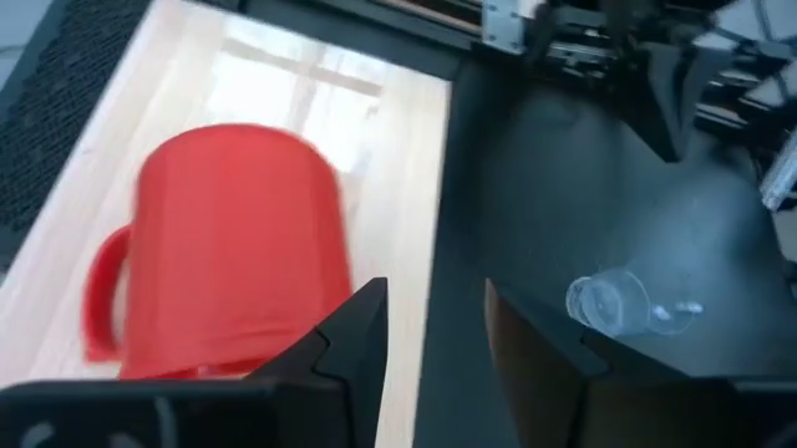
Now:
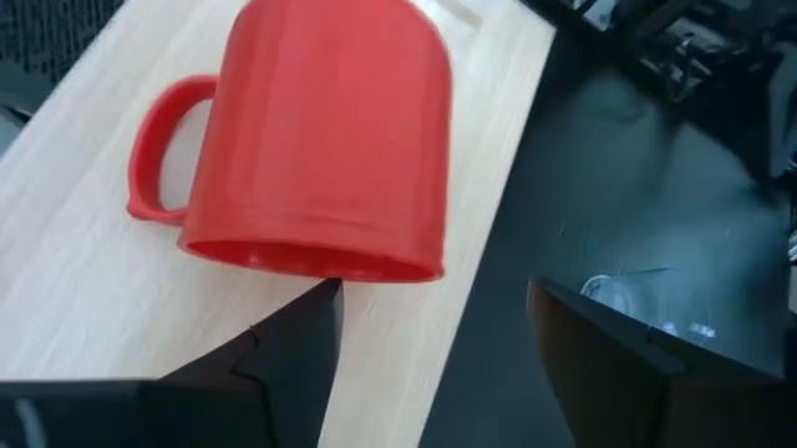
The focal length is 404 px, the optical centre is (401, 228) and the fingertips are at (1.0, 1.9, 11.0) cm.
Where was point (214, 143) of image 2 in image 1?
[133, 293]
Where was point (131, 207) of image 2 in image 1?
[87, 356]
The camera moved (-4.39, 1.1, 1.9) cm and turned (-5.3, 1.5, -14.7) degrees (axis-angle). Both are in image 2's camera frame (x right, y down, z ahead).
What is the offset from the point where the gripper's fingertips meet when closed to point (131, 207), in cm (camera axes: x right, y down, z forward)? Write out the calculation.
Match in image 1: (87, 356)
Lens distortion: small
With the camera's turn undone = (87, 356) rotated by (5.3, -1.5, 14.7) degrees = (57, 234)
Parallax in x = 57 - 131 = -74 px
Pixels from centre = 57 - 401 = -344 px
Depth = (focal length * move right - pixels from centre * move ahead) / parallax = (404 * (-4.39) - (-344) * 1.9) / (-74) = (-1773.56 - (-653.6)) / (-74) = -1119.96 / (-74) = 15.1 cm
Right of the camera = (x - centre x) * depth / focal length = (131 - 401) * 15.1 / 404 = -10.1 cm
Down from the camera = (y - centre y) * depth / focal length = (207 - 228) * 15.1 / 404 = -0.8 cm
Offset = (right, down, depth) - fingertips = (-10.1, -0.8, 15.1) - (1.0, 1.9, 11.0) = (-11.1, -2.7, 4.1) cm
If I closed now, would that point be between the fingertips? no
